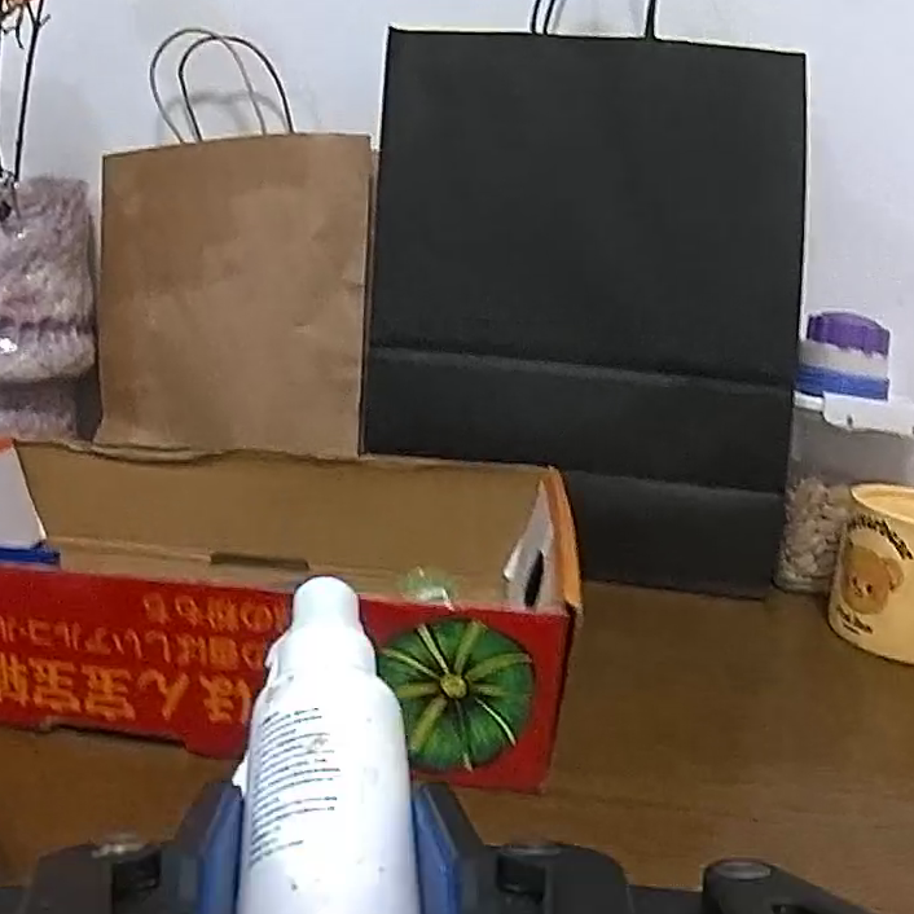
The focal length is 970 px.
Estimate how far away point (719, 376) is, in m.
0.512
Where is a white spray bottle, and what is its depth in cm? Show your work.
Location: (326, 808)
Endpoints: (242, 798), (412, 798)
Size in the image = 412 - 242 = 170 px
Real size ≈ 2.4 cm
Depth = focal length * real size / size in the image = 970 * 2.4 / 170 = 13.7 cm
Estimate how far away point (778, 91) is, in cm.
45.4
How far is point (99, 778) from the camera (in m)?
0.338
